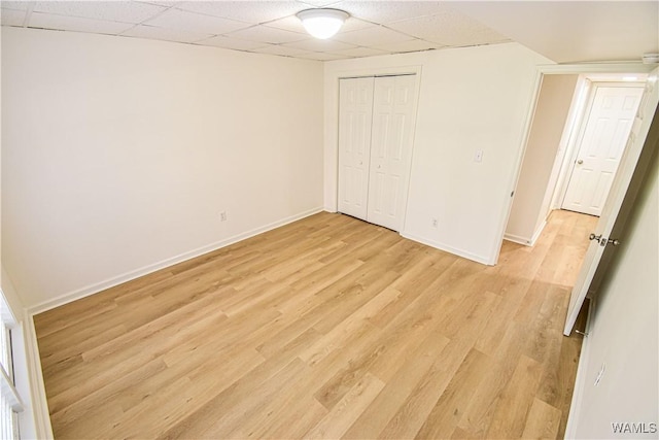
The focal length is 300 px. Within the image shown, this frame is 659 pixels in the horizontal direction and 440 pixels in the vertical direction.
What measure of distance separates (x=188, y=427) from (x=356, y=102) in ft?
13.3

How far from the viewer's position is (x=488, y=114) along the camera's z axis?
10.1 feet

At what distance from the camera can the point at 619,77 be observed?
4184mm

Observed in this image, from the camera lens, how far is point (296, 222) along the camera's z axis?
4648 mm

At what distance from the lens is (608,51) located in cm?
196

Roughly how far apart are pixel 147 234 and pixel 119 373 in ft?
4.89

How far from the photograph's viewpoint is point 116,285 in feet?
9.84

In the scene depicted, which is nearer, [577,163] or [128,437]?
[128,437]

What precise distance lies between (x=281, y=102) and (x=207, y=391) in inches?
132

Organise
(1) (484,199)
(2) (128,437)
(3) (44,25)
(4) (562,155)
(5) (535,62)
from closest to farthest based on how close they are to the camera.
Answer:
(2) (128,437) → (3) (44,25) → (5) (535,62) → (1) (484,199) → (4) (562,155)

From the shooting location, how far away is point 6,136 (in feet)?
7.22

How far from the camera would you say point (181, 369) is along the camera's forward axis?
2086 millimetres

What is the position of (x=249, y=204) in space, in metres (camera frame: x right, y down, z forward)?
(-1.08, -0.21, 4.00)

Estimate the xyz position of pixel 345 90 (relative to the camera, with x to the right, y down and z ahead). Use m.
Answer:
(0.23, -1.90, 4.33)

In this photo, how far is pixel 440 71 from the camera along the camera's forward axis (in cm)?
328

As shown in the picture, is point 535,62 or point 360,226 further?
point 360,226

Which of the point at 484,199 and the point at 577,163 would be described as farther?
the point at 577,163

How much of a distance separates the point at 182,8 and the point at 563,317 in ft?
12.3

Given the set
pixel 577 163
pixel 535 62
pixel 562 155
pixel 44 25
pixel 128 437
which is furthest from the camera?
pixel 577 163

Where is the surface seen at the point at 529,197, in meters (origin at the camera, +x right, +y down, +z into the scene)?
(2.64, -0.30, 3.89)

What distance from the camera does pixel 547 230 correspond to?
14.7 ft

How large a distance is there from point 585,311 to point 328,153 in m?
3.67

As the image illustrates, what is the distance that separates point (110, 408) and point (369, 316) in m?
1.89
